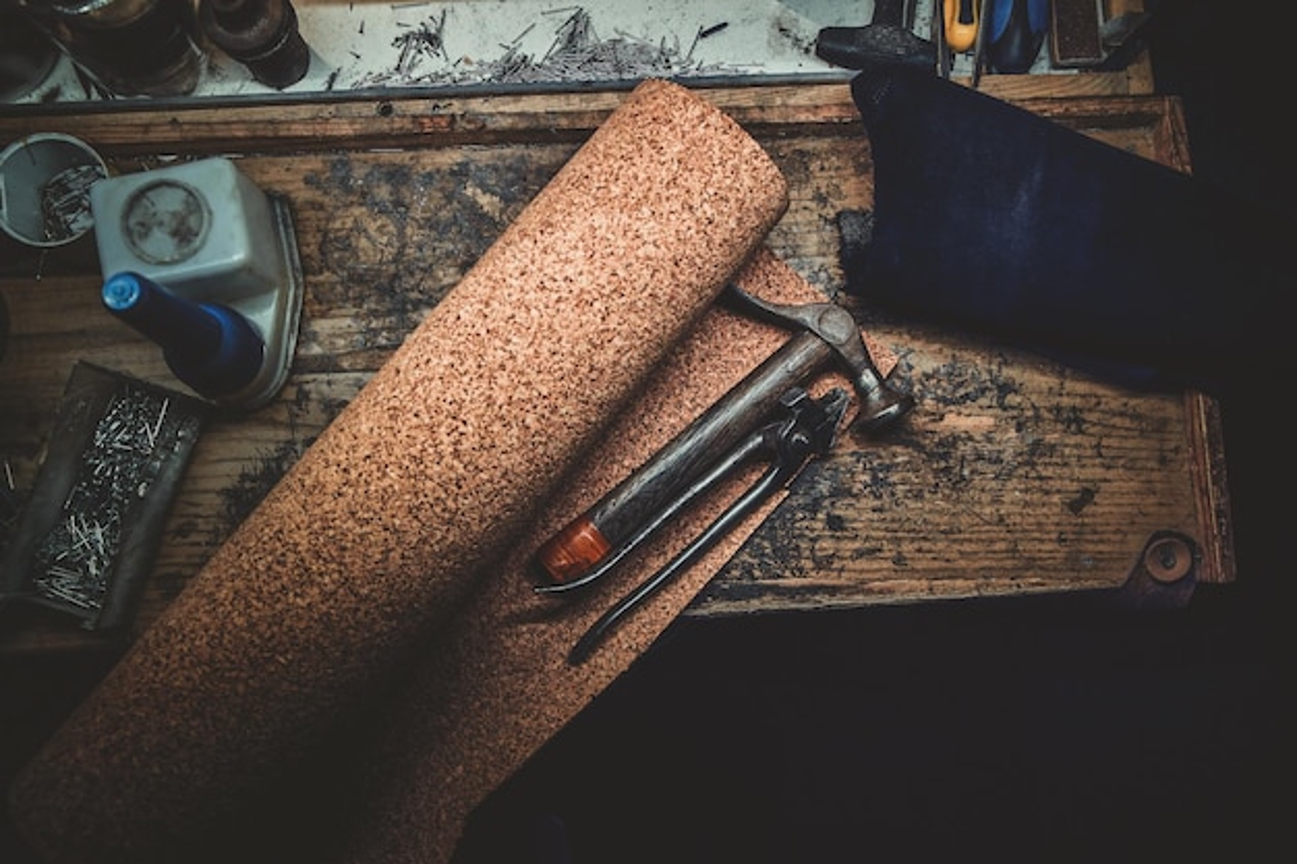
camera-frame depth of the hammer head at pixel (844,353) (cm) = 55
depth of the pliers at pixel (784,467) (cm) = 55
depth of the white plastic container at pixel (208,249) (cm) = 51
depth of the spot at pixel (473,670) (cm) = 56
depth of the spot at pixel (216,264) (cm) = 51
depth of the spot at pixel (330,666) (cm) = 48
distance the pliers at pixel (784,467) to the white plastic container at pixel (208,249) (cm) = 34
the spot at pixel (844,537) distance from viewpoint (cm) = 57
